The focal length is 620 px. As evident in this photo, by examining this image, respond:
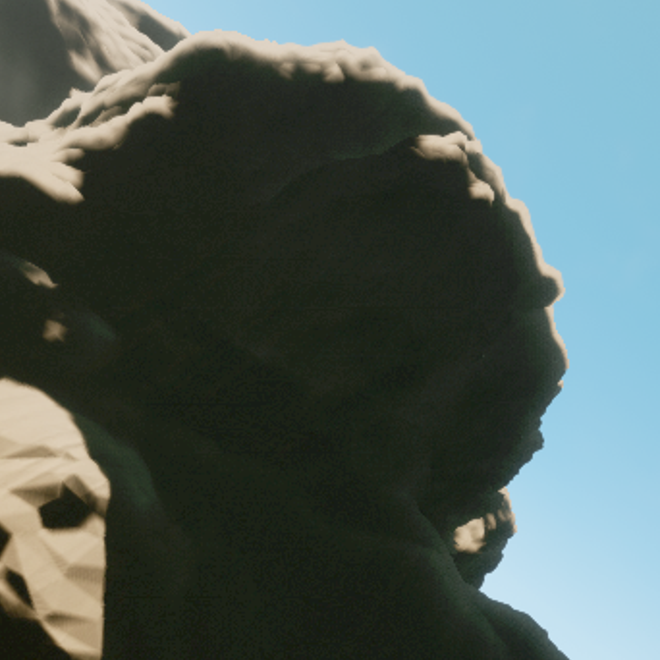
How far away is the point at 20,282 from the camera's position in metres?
24.9

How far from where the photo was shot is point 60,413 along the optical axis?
75.9 feet

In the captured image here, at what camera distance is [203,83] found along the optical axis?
3057 centimetres

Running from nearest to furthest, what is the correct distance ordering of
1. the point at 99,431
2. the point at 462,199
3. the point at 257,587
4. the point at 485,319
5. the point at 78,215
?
the point at 99,431 → the point at 257,587 → the point at 78,215 → the point at 462,199 → the point at 485,319

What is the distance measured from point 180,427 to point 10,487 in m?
9.59

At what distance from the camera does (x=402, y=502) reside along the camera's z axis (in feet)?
116

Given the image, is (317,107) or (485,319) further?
(485,319)

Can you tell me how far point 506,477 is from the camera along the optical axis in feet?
139

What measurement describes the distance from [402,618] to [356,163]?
2210 centimetres

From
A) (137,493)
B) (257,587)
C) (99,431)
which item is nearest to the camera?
(137,493)

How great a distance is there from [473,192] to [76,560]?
23578 millimetres

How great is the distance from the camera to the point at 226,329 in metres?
33.7

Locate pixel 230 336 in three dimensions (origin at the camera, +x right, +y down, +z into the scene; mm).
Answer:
(-5016, 493, 33959)

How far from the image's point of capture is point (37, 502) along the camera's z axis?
64.2ft

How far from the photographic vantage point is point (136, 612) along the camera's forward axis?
20407mm

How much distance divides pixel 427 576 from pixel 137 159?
951 inches

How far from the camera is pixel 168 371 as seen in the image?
29668 mm

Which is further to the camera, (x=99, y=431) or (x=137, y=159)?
(x=137, y=159)

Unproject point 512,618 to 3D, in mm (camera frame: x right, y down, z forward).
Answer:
(11372, 18109, 35860)

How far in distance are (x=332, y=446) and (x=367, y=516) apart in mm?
4487

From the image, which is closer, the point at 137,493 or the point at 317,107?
the point at 137,493

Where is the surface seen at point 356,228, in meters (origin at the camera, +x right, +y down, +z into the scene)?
(1.40, -4.71, 30.19)

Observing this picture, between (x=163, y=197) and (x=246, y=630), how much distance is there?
62.6ft
